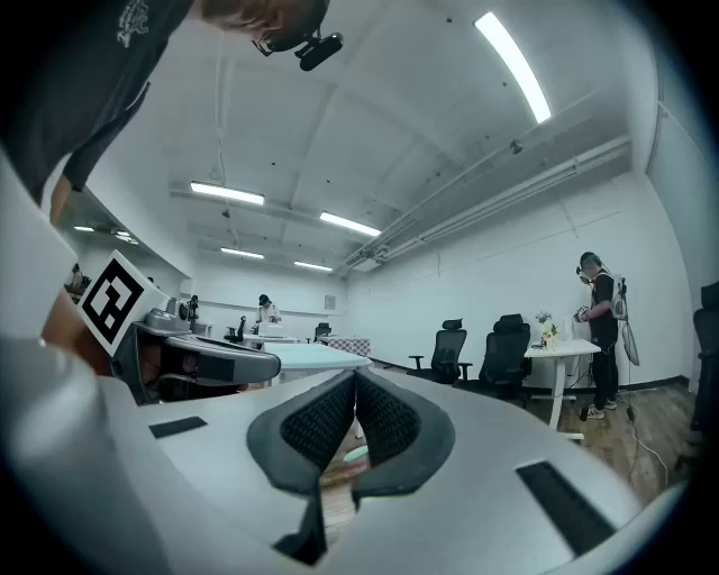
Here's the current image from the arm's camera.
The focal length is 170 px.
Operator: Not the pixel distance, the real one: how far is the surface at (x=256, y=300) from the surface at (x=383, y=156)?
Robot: I get 516.8 cm.
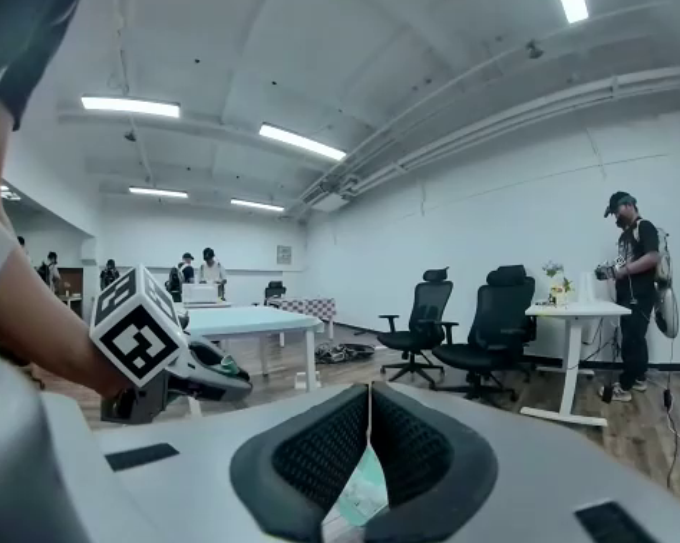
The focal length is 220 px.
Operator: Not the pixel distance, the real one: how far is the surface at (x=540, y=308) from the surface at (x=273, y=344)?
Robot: I get 347.2 cm.
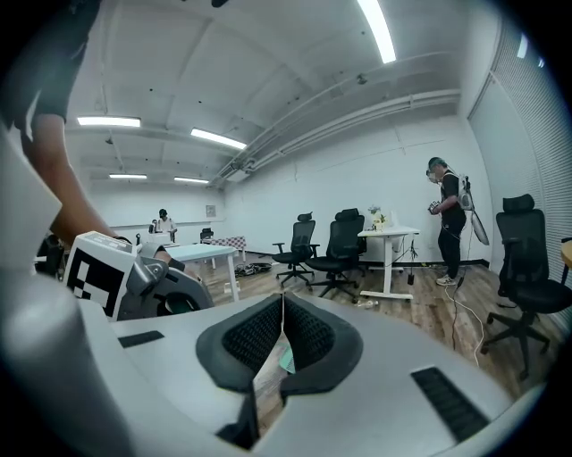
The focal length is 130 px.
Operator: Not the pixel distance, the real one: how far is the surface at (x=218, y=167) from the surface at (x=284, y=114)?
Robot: I get 297.6 cm.
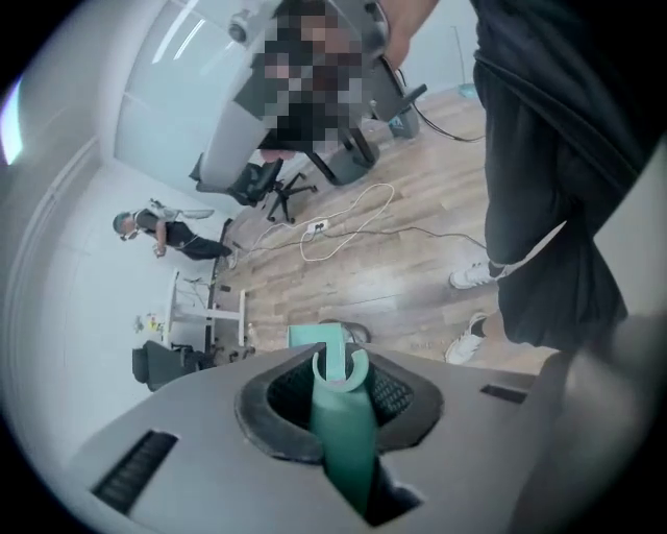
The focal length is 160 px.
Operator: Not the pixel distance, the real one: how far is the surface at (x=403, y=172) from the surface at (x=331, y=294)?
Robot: I get 99.6 cm.
